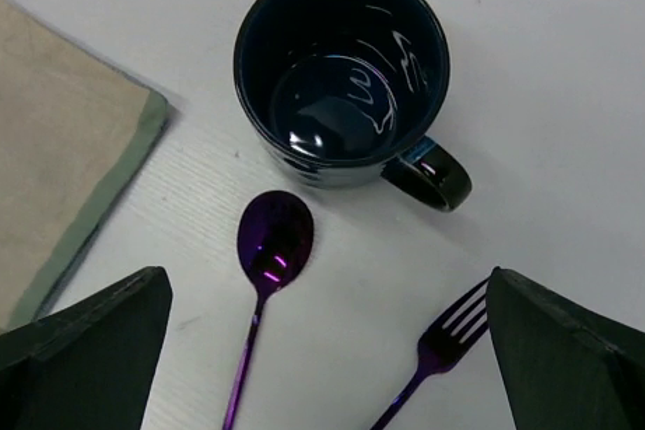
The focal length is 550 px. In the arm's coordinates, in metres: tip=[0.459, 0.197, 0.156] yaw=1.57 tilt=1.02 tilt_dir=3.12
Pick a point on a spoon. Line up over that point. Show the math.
Spoon: pixel (274, 241)
Where the gripper would land: (316, 286)
Offset right in the image ≈ -0.021 m
Offset up in the image ≈ 0.022 m
Image right, in the arm's axes = (cos(yaw), sin(yaw)) = (cos(1.57), sin(1.57)) = (0.001, 1.000)
Image up, in the arm's axes = (-sin(yaw), cos(yaw)) = (-1.000, 0.001)
Move = offset right · image right + offset up · image up = -0.021 · (0.001, 1.000) + 0.022 · (-1.000, 0.001) = (-0.022, -0.021) m
Target = tip + move = (0.459, 0.197) + (-0.022, -0.021) = (0.437, 0.176) m
Length of the move = √((-0.022)² + (-0.021)²) = 0.030 m
Lined up before moving (within 0.02 m)? 0.030 ≥ 0.02, so no
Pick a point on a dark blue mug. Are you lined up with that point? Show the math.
Dark blue mug: pixel (343, 55)
Where the gripper would land: (316, 286)
Offset right in the image ≈ 0.014 m
Offset up in the image ≈ 0.121 m
Image right, in the arm's axes = (cos(yaw), sin(yaw)) = (cos(1.57), sin(1.57)) = (0.001, 1.000)
Image up, in the arm's axes = (-sin(yaw), cos(yaw)) = (-1.000, 0.001)
Move = offset right · image right + offset up · image up = 0.014 · (0.001, 1.000) + 0.121 · (-1.000, 0.001) = (-0.121, 0.014) m
Target = tip + move = (0.459, 0.197) + (-0.121, 0.014) = (0.338, 0.211) m
Length of the move = √((-0.121)² + 0.014²) = 0.122 m
Lined up (within 0.02 m)? 0.122 ≥ 0.02, so no
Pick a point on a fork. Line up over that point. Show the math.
Fork: pixel (461, 325)
Where the gripper would land: (316, 286)
Offset right in the image ≈ 0.077 m
Offset up in the image ≈ -0.021 m
Image right, in the arm's axes = (cos(yaw), sin(yaw)) = (cos(1.57), sin(1.57)) = (0.001, 1.000)
Image up, in the arm's axes = (-sin(yaw), cos(yaw)) = (-1.000, 0.001)
Move = offset right · image right + offset up · image up = 0.077 · (0.001, 1.000) + (-0.021) · (-1.000, 0.001) = (0.021, 0.077) m
Target = tip + move = (0.459, 0.197) + (0.021, 0.077) = (0.480, 0.274) m
Length of the move = √(0.021² + 0.077²) = 0.080 m
Lined up before moving (within 0.02 m)? 0.080 ≥ 0.02, so no
